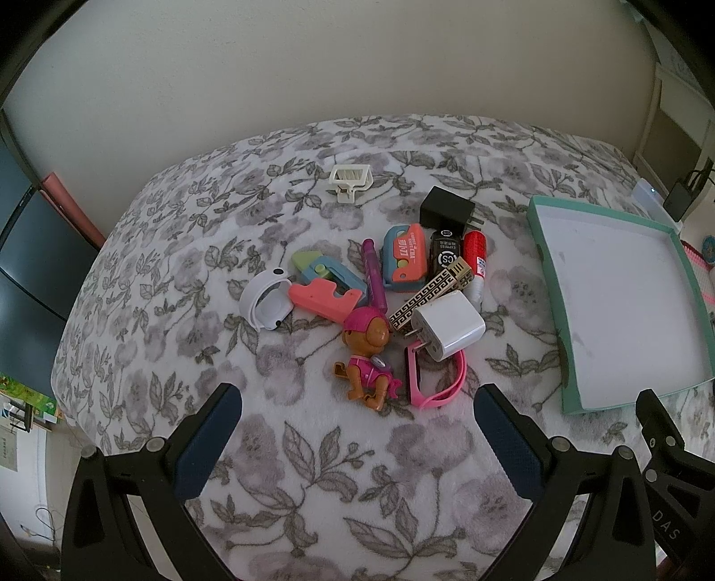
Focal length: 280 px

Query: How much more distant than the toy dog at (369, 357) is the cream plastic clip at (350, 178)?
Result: 10.9 centimeters
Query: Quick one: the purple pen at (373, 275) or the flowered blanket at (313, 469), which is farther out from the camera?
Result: the purple pen
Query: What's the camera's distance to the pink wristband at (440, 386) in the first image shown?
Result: 20.8 centimeters
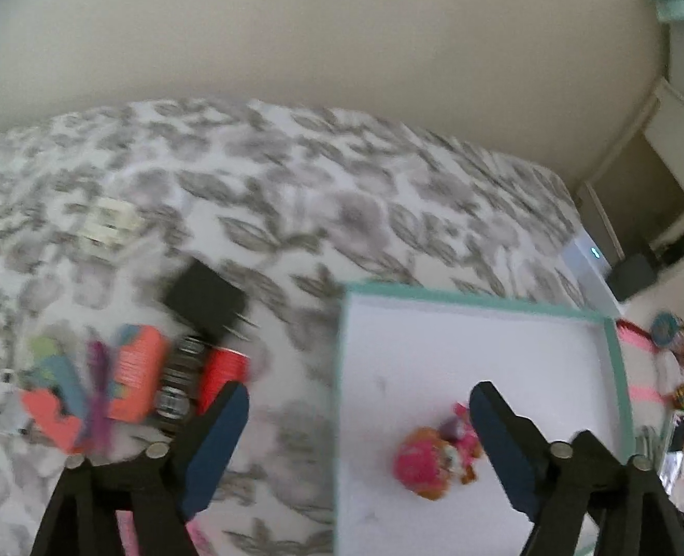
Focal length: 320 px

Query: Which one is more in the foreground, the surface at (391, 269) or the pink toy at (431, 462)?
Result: the pink toy at (431, 462)
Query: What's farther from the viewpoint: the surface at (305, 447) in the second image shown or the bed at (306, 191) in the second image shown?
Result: the bed at (306, 191) in the second image shown
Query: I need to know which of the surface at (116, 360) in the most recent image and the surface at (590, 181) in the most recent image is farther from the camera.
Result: the surface at (590, 181) in the most recent image
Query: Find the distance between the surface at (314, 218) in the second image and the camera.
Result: 28.2 centimeters
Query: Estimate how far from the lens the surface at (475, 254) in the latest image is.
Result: 29.0 centimeters
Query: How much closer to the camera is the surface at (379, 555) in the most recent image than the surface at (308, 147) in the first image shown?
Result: 27.8 centimeters
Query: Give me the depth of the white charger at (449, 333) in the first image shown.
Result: 18.5 centimeters
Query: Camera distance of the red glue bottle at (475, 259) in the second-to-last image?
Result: 23.2 centimeters
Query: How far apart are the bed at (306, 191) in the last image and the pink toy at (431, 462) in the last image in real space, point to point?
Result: 23.8 centimeters
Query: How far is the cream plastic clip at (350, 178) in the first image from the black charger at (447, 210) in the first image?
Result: 13.6 centimeters
